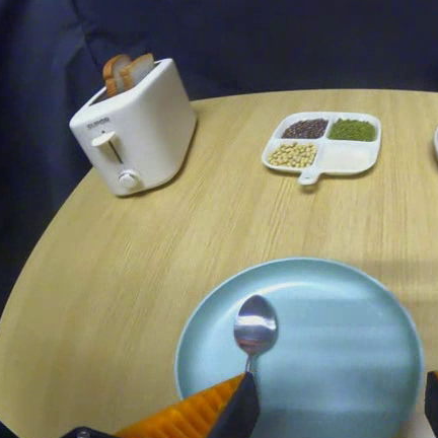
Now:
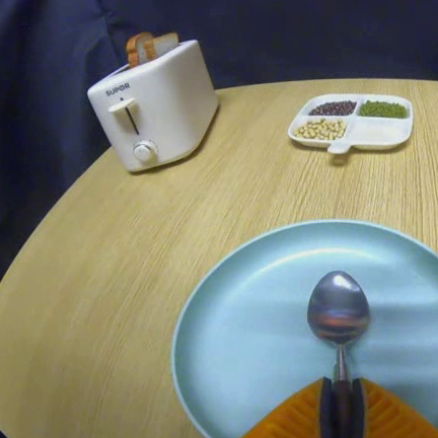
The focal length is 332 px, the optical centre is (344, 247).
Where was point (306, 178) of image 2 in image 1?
[279, 207]
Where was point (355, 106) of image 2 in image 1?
[326, 126]
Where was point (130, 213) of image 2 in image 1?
[121, 239]
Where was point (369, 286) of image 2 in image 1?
[324, 316]
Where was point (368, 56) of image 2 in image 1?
[342, 65]
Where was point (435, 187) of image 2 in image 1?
[395, 214]
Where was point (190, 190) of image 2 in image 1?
[174, 216]
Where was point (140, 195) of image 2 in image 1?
[129, 219]
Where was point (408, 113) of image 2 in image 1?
[376, 133]
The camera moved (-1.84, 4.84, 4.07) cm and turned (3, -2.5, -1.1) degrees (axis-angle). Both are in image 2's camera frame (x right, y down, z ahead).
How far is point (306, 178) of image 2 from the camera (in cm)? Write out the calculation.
Same point in image 1: (279, 207)
Lens distortion: too large to triangulate
Depth ≈ 35.0 cm
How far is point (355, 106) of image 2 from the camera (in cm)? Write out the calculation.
Same point in image 1: (326, 126)
Lens distortion: too large to triangulate
Depth ≈ 43.6 cm
